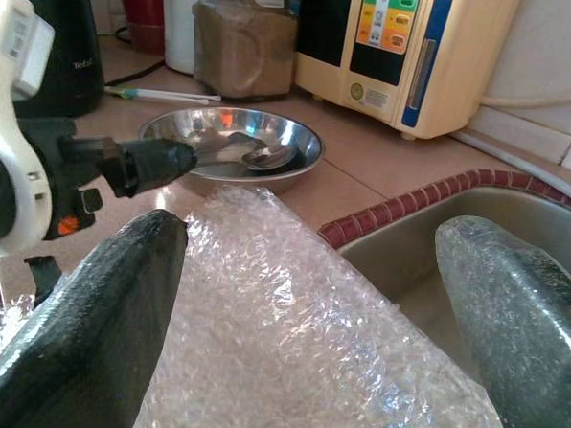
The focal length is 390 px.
Input: How far from the camera would you say the spot at pixel (420, 414) is?
Output: The spot at pixel (420, 414) sits about 5.4 inches away.
Input: Would you say the spot at pixel (486, 43) or the spot at pixel (79, 209) is farther from the camera?
Output: Looks like the spot at pixel (486, 43).
Input: Camera distance of the spot at pixel (248, 392)?
Output: Maybe 6.0 inches.
Input: Could you tell me how far apart the spot at pixel (2, 255) and the spot at pixel (420, 414) really are?
Output: Around 7.5 inches.
Input: Farther one, the spot at pixel (2, 255) or the spot at pixel (338, 380)?
Output: Looks like the spot at pixel (2, 255).
Input: How far away from the viewer does the spot at pixel (167, 375) sit?
Output: Estimated at 6.3 inches.
